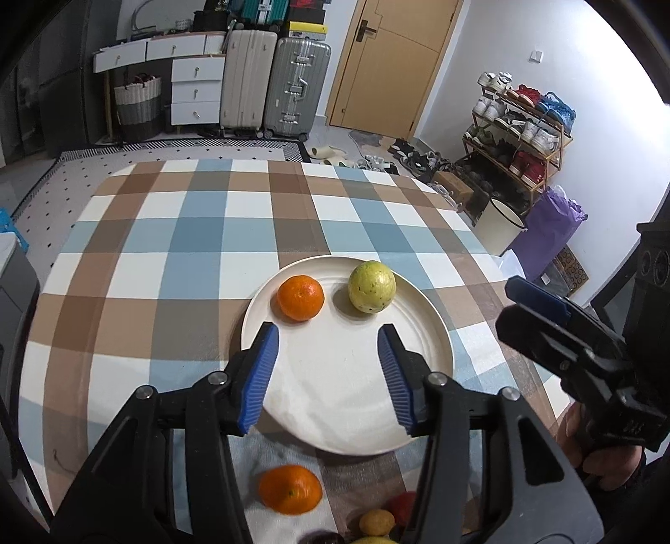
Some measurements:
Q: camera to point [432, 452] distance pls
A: 0.047 metres
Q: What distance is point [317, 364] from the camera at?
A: 0.234 metres
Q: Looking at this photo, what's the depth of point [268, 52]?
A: 1.293 metres
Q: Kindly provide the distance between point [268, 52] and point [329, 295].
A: 1.828 metres
